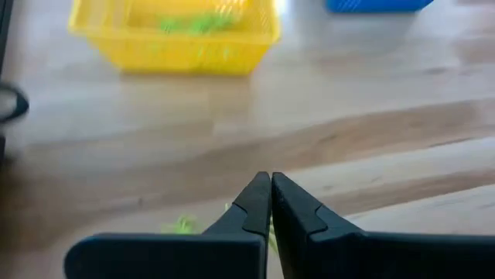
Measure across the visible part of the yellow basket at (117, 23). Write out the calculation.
Actual span ≈ 14.3 cm
Opposite edges: (86, 36), (278, 36)
Span in the image = 278 - 86 = 192 px
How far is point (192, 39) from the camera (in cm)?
19.1
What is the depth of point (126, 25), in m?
0.245
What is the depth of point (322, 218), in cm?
6.6
